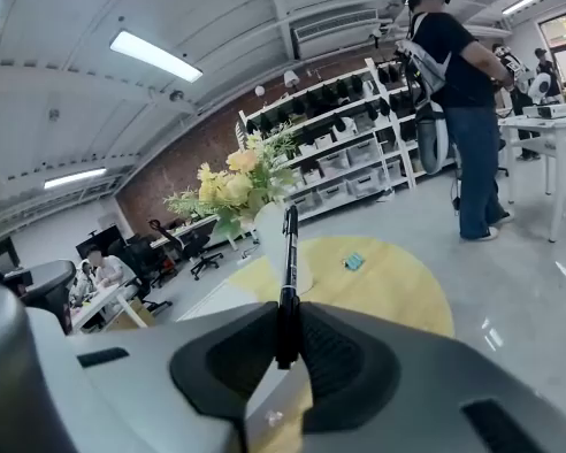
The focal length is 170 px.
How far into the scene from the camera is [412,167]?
2090mm

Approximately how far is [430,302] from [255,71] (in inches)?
146.10

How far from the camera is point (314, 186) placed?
256.3 centimetres

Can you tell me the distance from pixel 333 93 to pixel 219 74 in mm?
1896

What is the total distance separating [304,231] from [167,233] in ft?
6.947

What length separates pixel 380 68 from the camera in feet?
5.292

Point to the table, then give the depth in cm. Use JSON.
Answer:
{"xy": [399, 291], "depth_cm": 24.8}

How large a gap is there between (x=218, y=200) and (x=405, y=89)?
115.49 inches

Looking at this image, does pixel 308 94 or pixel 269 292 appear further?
pixel 308 94

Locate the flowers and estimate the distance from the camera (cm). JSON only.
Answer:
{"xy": [236, 187], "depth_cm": 26.0}

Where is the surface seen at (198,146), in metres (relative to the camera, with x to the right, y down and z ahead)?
(-1.700, -1.576, 3.061)

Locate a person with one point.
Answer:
(467,102)

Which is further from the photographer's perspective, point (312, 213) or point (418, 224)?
point (312, 213)

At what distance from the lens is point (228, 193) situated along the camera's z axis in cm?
26.7

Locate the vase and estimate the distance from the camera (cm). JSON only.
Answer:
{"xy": [304, 268], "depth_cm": 33.8}

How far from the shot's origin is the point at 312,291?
13.61 inches

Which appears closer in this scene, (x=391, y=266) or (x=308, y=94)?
(x=391, y=266)

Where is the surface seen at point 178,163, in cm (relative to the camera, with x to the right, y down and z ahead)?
(-222.8, -131.1, 324.3)

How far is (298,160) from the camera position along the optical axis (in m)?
2.369

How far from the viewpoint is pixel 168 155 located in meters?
3.205

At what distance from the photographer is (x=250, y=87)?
8.173 feet
